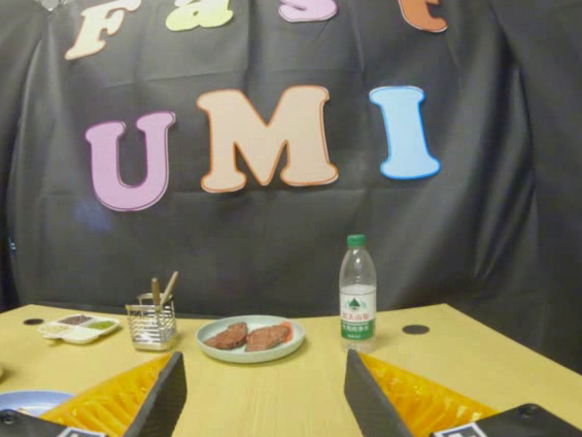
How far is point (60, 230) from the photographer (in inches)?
35.51

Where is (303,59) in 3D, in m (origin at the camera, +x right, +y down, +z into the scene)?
(0.041, -0.546, 0.906)

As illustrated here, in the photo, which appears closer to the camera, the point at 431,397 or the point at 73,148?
the point at 431,397

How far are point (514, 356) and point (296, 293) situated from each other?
60.6 centimetres

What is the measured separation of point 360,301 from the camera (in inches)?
21.85

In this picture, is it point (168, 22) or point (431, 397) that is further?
point (168, 22)

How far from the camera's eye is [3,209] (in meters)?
0.81

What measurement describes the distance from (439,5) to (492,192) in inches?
31.00

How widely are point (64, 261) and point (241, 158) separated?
2.243ft

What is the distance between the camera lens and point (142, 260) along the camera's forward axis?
0.92 meters

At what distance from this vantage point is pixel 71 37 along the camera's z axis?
89.9cm

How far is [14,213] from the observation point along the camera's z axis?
0.85 m

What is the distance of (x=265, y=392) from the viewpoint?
1.386ft

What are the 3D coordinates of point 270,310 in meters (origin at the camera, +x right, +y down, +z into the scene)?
(-0.057, 0.298, 0.918)

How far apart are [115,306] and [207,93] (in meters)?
0.79

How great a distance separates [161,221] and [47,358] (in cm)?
55.6

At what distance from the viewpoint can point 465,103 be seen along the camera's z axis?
87.5 cm

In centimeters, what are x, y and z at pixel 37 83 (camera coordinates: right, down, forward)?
(-90.7, -57.1, 86.8)

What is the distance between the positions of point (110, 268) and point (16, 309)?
1.132 feet

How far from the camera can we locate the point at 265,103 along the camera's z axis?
90.9 centimetres

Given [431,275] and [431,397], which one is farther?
[431,275]
